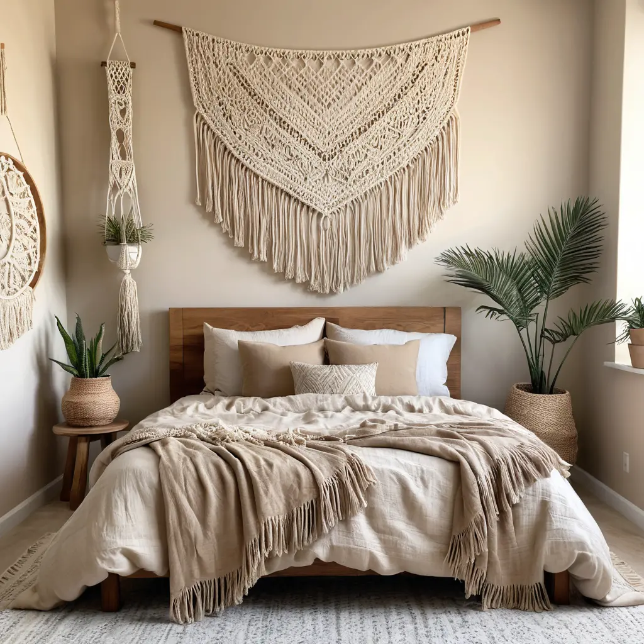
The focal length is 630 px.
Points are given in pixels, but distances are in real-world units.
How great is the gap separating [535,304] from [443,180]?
2.95 feet

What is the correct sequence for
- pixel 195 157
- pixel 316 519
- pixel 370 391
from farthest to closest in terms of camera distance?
pixel 195 157 > pixel 370 391 > pixel 316 519

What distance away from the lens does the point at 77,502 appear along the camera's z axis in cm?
315

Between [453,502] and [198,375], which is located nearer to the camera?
[453,502]

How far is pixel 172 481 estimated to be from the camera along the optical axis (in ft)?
6.64

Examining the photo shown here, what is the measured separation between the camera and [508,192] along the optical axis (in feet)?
12.0

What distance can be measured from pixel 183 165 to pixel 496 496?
2563mm

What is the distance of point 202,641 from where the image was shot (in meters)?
1.90

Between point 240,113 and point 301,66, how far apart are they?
1.45ft

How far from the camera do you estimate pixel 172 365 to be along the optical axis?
364cm

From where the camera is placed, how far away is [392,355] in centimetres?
323

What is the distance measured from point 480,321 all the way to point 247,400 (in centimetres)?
150

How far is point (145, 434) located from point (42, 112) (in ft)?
6.78

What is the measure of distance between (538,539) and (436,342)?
1521 millimetres

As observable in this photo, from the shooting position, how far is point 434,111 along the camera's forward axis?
3.61 metres

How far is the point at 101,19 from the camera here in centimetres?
358

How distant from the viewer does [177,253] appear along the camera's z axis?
3660mm

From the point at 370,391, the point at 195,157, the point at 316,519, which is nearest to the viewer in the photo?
the point at 316,519

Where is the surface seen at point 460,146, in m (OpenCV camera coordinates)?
(0.81, -1.02, 3.63)

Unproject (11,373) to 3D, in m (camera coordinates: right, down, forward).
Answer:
(-1.49, 0.25, 3.00)

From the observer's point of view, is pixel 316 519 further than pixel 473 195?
No

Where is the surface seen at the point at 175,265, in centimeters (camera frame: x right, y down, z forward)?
(-86, -33, 366)

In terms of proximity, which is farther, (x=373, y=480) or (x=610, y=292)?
(x=610, y=292)
